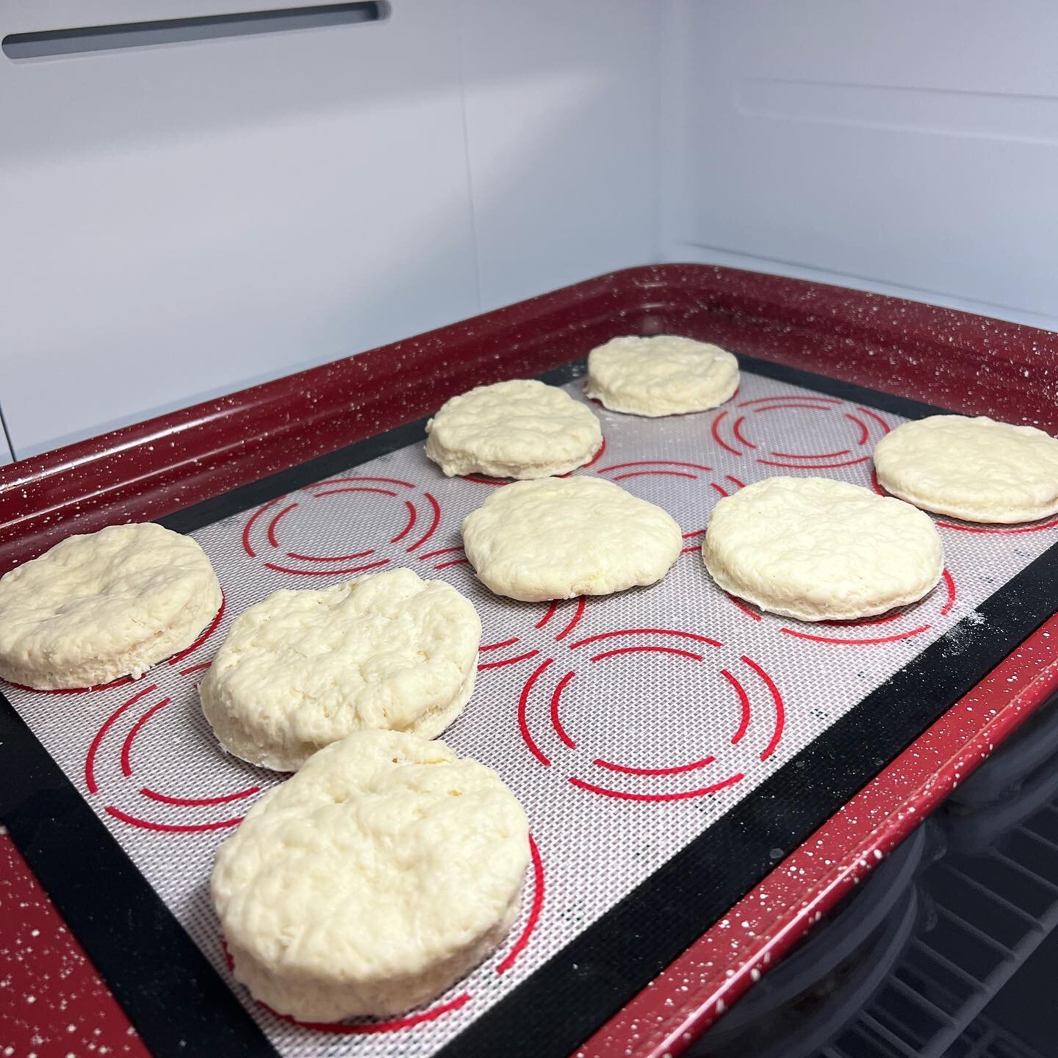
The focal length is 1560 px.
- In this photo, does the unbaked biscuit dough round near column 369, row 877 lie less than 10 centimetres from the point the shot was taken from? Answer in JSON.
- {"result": false}
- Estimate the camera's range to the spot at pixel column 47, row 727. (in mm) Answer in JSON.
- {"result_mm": 375}
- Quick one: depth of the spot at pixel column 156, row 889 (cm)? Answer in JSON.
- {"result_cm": 32.7}
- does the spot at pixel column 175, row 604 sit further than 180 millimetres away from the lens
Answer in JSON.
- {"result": true}
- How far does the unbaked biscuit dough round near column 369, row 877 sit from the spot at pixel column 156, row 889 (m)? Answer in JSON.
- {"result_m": 0.050}
